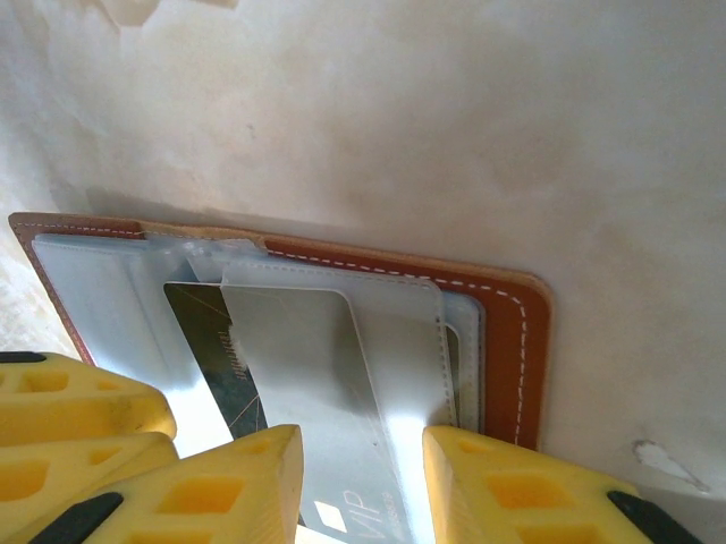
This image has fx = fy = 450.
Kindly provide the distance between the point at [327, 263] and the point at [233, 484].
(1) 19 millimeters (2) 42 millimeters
2
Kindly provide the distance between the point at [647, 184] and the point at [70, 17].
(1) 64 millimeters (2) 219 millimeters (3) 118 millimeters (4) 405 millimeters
3
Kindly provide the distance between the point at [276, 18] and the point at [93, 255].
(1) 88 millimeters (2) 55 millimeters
1
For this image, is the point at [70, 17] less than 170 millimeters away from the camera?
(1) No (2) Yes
2
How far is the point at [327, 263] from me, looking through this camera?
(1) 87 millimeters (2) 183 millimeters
1
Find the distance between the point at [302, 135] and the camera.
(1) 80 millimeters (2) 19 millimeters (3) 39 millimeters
1
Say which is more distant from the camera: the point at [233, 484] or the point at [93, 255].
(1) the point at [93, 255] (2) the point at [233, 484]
1
